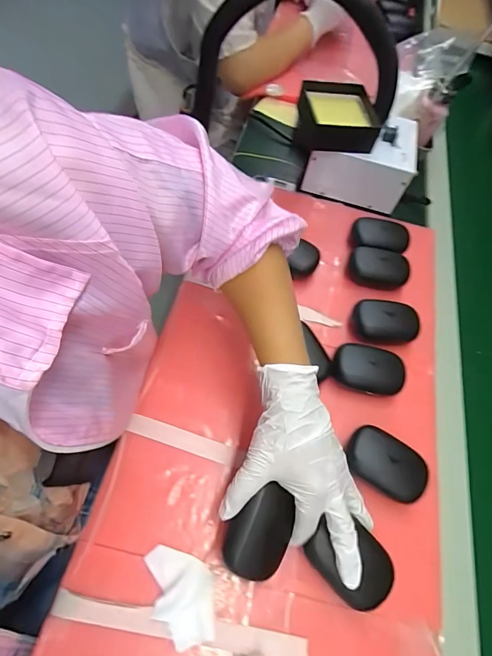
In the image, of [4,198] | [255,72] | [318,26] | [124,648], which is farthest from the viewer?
[318,26]

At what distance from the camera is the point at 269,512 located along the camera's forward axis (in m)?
0.330

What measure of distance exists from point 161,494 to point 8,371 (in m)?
0.248

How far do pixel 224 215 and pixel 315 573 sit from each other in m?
0.341

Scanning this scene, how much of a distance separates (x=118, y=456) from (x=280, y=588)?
0.199m

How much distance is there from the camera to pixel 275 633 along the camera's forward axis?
331 mm

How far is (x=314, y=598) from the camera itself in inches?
13.69

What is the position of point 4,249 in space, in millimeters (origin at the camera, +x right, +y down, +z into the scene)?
(-117, -38, 181)

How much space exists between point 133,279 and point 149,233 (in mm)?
37

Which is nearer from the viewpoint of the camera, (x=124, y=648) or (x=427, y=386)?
(x=124, y=648)

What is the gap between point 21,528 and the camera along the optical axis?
9.84 inches

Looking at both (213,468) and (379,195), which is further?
(379,195)

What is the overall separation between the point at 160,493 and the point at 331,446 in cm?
17.7

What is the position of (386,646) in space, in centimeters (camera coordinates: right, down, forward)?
(12.6, 28.4, 33.6)

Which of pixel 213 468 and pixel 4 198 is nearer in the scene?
pixel 4 198

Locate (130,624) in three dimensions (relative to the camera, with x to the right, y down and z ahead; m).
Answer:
(-0.099, 0.253, 0.321)

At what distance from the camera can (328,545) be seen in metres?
0.330

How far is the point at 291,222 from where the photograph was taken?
1.109 ft

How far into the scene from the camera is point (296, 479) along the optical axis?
31.1 centimetres

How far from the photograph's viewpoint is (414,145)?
2.154 ft

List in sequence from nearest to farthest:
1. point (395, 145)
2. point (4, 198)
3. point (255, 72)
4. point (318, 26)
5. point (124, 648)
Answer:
point (4, 198) → point (124, 648) → point (395, 145) → point (255, 72) → point (318, 26)

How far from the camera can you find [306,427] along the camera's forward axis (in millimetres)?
320

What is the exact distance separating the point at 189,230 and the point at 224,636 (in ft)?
1.139
